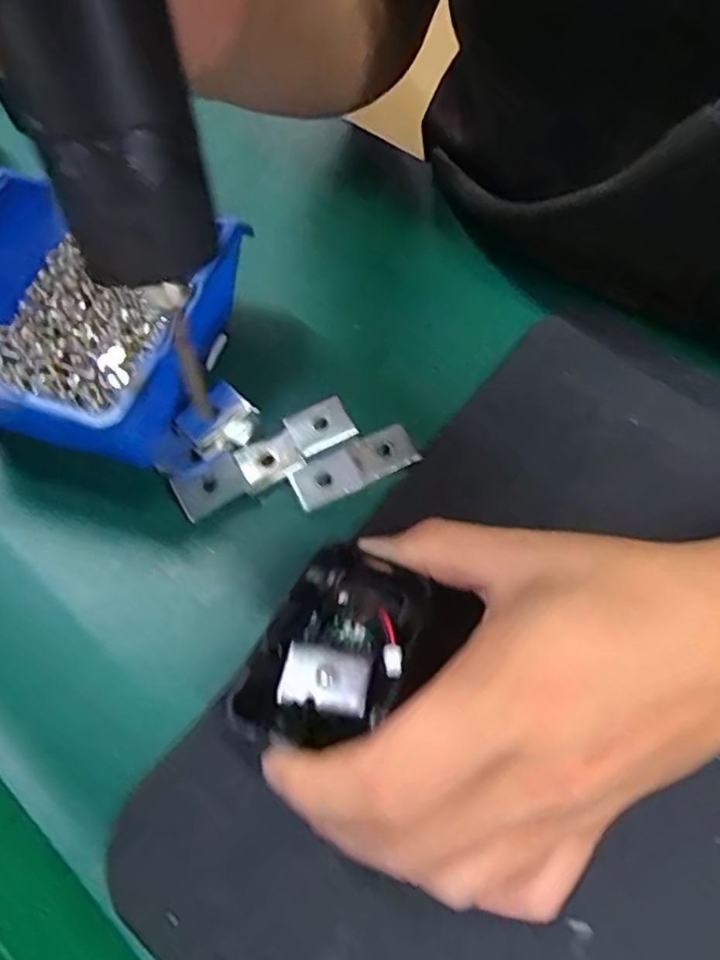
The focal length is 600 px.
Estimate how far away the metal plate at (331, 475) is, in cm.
24.9
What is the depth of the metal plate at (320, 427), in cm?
26.1
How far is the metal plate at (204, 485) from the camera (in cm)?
24.6
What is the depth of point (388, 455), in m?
0.254
